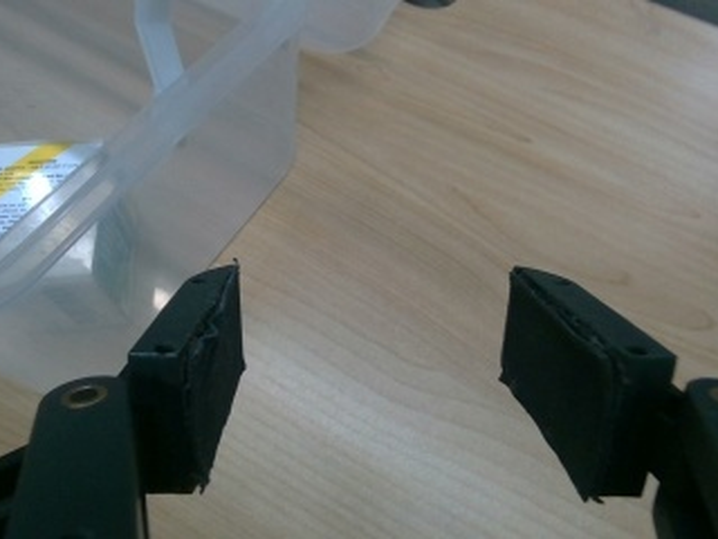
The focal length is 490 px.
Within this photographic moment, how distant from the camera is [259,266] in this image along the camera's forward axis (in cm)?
22.7

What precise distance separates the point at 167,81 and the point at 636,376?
0.14 meters

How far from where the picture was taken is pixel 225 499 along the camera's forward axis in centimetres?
18.0

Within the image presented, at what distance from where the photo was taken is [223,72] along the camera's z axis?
0.490 ft

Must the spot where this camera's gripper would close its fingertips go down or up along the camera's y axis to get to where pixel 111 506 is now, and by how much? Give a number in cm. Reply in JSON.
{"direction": "down", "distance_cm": 1.8}

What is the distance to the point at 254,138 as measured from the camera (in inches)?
8.26

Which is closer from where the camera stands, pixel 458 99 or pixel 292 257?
pixel 292 257

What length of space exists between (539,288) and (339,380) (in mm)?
128

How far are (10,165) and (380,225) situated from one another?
0.525 feet

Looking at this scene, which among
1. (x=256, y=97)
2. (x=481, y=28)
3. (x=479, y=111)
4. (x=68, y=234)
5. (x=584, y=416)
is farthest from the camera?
(x=481, y=28)

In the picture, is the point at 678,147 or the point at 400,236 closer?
the point at 400,236

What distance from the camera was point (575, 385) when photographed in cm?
8.0

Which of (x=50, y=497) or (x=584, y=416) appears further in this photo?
(x=584, y=416)

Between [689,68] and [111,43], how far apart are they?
370 mm

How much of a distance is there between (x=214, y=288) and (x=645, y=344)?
71mm

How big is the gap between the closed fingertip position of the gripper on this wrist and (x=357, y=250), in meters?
0.12

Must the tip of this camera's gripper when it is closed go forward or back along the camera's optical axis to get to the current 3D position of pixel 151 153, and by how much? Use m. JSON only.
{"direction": "forward", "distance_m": 0.023}

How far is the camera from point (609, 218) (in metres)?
0.26

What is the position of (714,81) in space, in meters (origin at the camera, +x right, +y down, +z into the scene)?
(0.230, -0.122, 0.328)

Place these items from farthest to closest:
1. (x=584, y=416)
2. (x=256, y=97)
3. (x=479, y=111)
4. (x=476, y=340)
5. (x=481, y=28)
(x=481, y=28), (x=479, y=111), (x=476, y=340), (x=256, y=97), (x=584, y=416)

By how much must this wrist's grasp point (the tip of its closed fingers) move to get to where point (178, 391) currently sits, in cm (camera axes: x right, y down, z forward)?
(-2.8, 1.1, -4.5)

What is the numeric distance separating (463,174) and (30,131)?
0.762 ft

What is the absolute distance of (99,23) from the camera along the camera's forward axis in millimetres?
291

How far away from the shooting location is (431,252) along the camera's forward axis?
0.792 ft

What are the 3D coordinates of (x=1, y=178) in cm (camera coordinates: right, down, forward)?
(-13.5, -3.4, 17.5)

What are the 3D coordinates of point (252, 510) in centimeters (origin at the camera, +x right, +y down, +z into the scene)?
(-4.0, 9.0, 17.9)

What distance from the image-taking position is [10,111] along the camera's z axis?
0.25 metres
